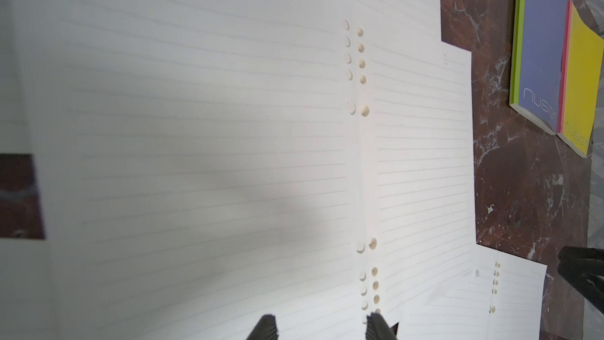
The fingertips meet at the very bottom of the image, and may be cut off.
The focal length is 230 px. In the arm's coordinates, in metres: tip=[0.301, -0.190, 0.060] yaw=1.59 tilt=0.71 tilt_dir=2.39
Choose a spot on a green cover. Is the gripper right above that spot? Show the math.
Green cover: at (517, 55)
Where the gripper would land: (283, 290)
Error right in the picture ~ 0.301 m
Error up in the picture ~ 0.215 m
Picture right, in the arm's axes = (cos(yaw), sin(yaw)) = (cos(1.59), sin(1.59)) = (-0.019, 1.000)
Picture up, in the arm's axes = (-sin(yaw), cos(yaw)) = (-1.000, -0.019)
Move = error right * picture right + error up * picture up = 0.301 * (-0.019, 1.000) + 0.215 * (-1.000, -0.019) = (-0.221, 0.297) m
Target = tip + move = (0.301, -0.190) + (-0.221, 0.297) = (0.080, 0.107) m
Distance to move = sqrt((-0.221)**2 + 0.297**2) = 0.370 m
Lined up (within 0.02 m)? 0.370 >= 0.02, so no
